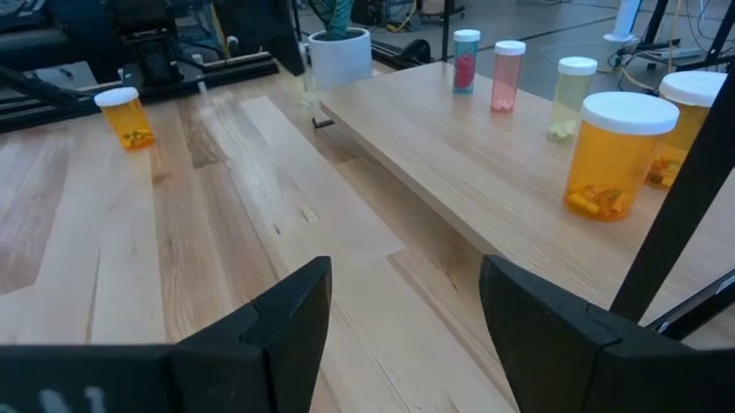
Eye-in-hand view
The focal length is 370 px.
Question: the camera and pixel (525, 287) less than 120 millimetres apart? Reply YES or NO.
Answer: YES

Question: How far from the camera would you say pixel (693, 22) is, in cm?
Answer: 322.6 centimetres

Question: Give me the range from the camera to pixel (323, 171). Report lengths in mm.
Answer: 389 millimetres

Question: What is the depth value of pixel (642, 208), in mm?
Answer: 233 millimetres

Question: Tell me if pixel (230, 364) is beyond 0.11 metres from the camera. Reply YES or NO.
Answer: NO

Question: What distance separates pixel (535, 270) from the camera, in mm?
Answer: 198 millimetres

